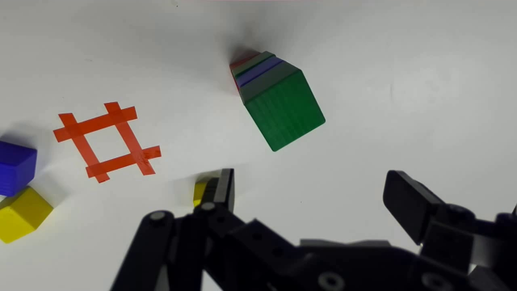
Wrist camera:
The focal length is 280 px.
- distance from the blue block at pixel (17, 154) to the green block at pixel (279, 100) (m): 0.380
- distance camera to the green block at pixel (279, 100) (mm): 208
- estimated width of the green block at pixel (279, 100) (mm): 48
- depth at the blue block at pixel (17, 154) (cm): 37.3
